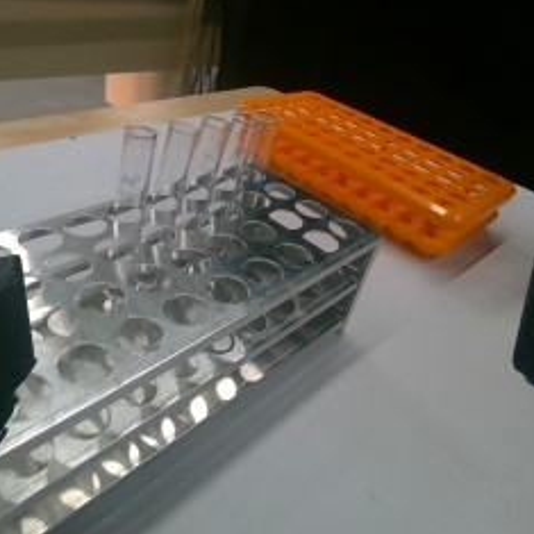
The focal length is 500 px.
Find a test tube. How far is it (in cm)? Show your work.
Pixel: (137, 148)
Opposite edges: (124, 234), (142, 126)
Apparent span = √((142 − 124)² + (234 − 126)²) = 109 px
True span ≈ 5.2 cm
Depth = focal length × true span / apparent span = 500 × 5.2 / 109 = 23.9 cm
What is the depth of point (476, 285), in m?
0.384
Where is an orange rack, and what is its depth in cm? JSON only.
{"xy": [405, 187], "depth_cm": 39.3}
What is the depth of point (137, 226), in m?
0.238
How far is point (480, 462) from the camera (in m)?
0.251
